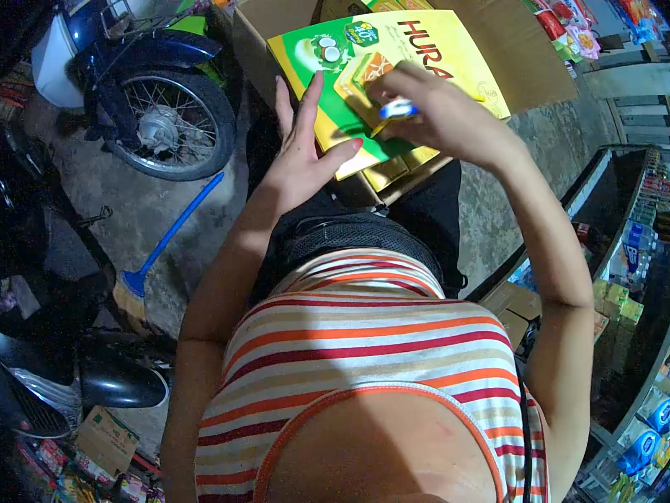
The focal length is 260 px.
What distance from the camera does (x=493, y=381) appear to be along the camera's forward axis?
0.145 meters

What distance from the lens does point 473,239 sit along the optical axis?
1.100 metres

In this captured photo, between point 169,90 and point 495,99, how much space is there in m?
0.770

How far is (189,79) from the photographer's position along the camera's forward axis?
1.612 ft

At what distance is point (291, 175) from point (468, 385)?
237 mm

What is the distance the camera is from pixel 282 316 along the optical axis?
0.179 m

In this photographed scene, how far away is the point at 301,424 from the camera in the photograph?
133mm

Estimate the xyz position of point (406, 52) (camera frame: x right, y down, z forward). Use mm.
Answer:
(90, -264, 255)

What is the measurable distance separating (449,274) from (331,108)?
391 millimetres

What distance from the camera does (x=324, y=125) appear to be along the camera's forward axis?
0.260 metres

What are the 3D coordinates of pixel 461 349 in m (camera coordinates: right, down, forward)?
(0.092, 0.071, 0.163)

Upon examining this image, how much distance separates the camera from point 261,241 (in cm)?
27.6

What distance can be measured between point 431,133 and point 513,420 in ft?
0.803

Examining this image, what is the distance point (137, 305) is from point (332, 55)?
126.3 centimetres

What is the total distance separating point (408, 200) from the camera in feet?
1.621

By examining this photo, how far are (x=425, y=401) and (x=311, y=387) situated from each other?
0.076 metres

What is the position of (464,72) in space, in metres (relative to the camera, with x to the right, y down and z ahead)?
(0.177, -0.255, 0.265)

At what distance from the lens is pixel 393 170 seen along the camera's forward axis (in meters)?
0.351
